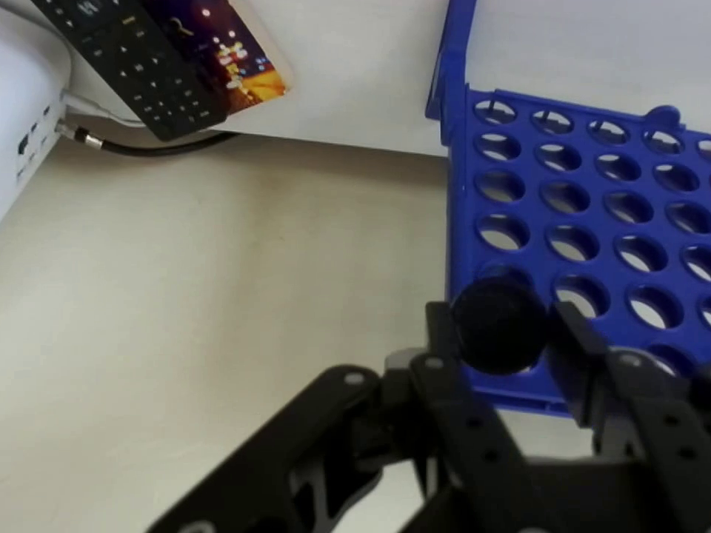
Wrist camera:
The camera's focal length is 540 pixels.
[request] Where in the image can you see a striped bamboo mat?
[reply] I can't find the striped bamboo mat in this picture.
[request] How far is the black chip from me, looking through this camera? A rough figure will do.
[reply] 160 mm
